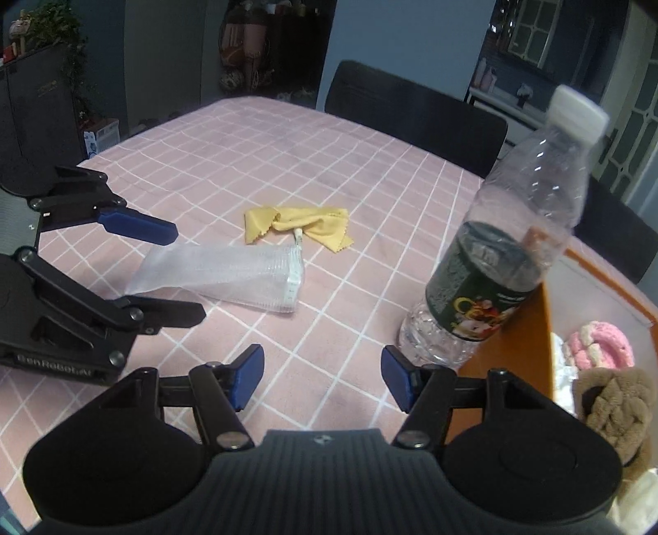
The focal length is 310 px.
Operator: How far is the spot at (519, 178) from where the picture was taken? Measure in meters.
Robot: 0.130m
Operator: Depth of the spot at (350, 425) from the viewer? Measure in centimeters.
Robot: 19.6cm
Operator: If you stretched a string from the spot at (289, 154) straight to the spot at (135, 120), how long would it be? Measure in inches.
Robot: 81.8in
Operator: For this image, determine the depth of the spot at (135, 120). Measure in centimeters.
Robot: 170.5cm
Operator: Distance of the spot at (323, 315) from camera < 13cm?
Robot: nope
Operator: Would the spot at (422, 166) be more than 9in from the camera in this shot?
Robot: yep
